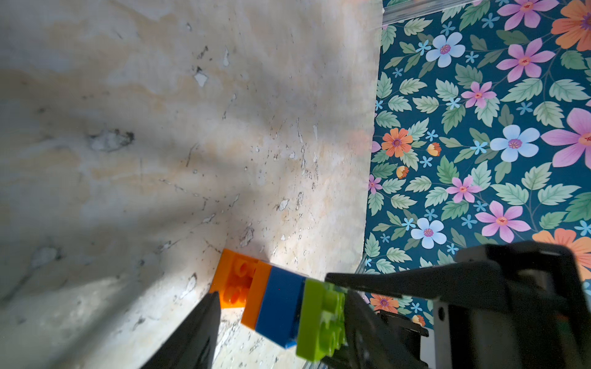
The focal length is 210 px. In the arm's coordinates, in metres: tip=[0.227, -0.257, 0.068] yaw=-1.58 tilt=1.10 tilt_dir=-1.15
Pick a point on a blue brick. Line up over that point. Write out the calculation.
Blue brick: pixel (278, 307)
Going straight down, the gripper lands at: (202, 272)
Gap right in the image: about 0.005 m
Gap up in the image: about -0.007 m
Image right, in the arm's axes = (cos(yaw), sin(yaw)) = (cos(-1.58), sin(-1.58)) = (-0.009, -1.000)
Image up, in the arm's axes = (-sin(yaw), cos(yaw)) = (1.000, -0.009)
Move = gap right * image right + gap up * image up = 0.005 * (-0.009, -1.000) + (-0.007) * (1.000, -0.009) = (-0.007, -0.005) m
New position = tip + move = (0.227, -0.257) + (-0.007, -0.005) = (0.220, -0.262) m
Length of the move = sqrt((-0.007)^2 + (-0.005)^2) = 0.009 m
Lined up before moving (within 0.02 m)? 0.009 < 0.02, so yes
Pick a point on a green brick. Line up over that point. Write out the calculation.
Green brick: pixel (319, 322)
Going straight down, the gripper lands at: (202, 272)
Gap right in the image: about 0.006 m
Gap up in the image: about -0.008 m
Image right, in the arm's axes = (cos(yaw), sin(yaw)) = (cos(-1.58), sin(-1.58)) = (-0.009, -1.000)
Image up, in the arm's axes = (-sin(yaw), cos(yaw)) = (1.000, -0.009)
Move = gap right * image right + gap up * image up = 0.006 * (-0.009, -1.000) + (-0.008) * (1.000, -0.009) = (-0.008, -0.006) m
New position = tip + move = (0.227, -0.257) + (-0.008, -0.006) = (0.219, -0.263) m
Length of the move = sqrt((-0.008)^2 + (-0.006)^2) = 0.010 m
Lined up before moving (within 0.02 m)? 0.010 < 0.02, so yes
